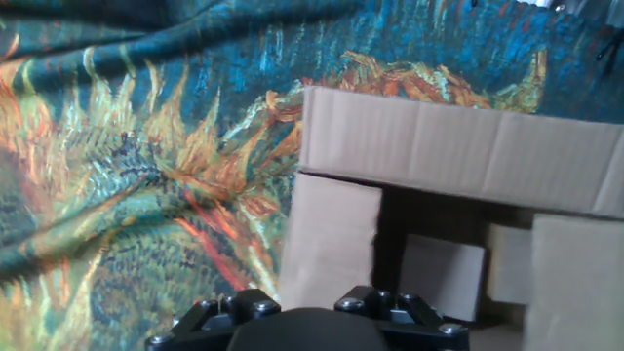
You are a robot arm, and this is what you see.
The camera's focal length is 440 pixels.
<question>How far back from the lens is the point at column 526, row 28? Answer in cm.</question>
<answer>The point at column 526, row 28 lies at roughly 39.7 centimetres from the camera.</answer>
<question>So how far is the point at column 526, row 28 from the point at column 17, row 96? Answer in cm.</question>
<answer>The Euclidean distance from the point at column 526, row 28 to the point at column 17, row 96 measures 51.1 centimetres.</answer>
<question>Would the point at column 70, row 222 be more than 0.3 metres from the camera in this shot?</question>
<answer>Yep</answer>
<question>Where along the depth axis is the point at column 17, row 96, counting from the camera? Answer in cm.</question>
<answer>The point at column 17, row 96 has a depth from the camera of 46.6 centimetres.</answer>
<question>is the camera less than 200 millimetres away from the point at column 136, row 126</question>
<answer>Nope</answer>
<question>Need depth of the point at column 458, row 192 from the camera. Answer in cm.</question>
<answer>From the lens, the point at column 458, row 192 is about 26.9 centimetres away.</answer>
